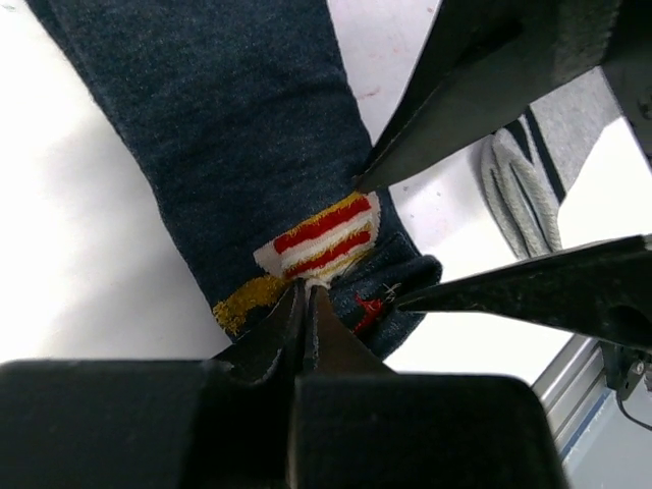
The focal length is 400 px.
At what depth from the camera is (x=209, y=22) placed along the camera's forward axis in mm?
115

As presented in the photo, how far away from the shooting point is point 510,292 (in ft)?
0.281

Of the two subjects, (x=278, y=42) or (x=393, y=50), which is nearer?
(x=278, y=42)

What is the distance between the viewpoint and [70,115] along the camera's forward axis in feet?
0.360

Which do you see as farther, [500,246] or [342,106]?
[500,246]

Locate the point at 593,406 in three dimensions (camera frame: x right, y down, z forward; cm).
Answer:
(21.5, 12.8, 31.6)

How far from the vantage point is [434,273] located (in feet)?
0.504

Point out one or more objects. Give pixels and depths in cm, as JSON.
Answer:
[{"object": "dark navy sock", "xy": [234, 132], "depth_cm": 12.4}, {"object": "grey sock", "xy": [525, 173], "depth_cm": 18.4}]

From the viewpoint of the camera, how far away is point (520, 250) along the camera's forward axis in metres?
0.224

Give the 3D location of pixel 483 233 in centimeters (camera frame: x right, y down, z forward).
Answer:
(8.6, -0.7, 21.4)

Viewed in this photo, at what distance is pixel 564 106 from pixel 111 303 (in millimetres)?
249

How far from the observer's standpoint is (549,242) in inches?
8.25

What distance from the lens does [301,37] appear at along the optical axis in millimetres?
130

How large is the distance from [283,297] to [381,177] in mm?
51

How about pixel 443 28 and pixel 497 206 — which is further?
pixel 497 206

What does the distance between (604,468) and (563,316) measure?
37.8cm

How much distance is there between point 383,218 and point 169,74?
8.7cm

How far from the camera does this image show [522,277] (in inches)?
3.23
